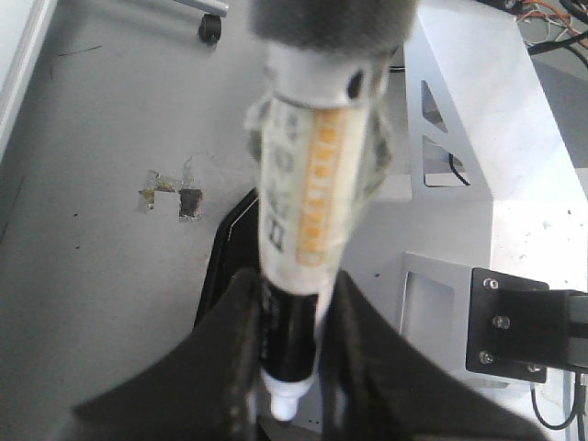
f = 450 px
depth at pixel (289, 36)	2.5 in
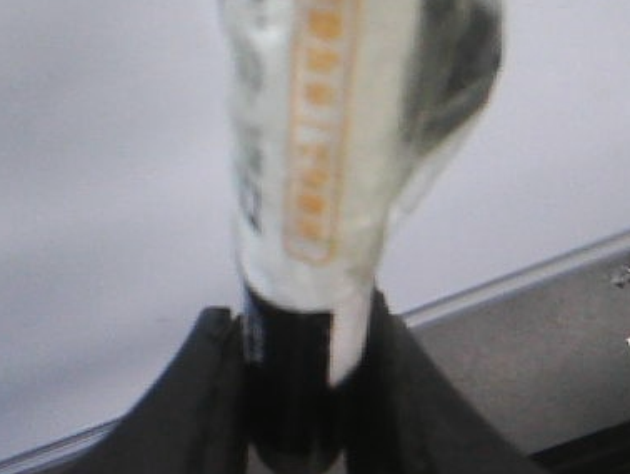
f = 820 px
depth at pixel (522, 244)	13.2 in
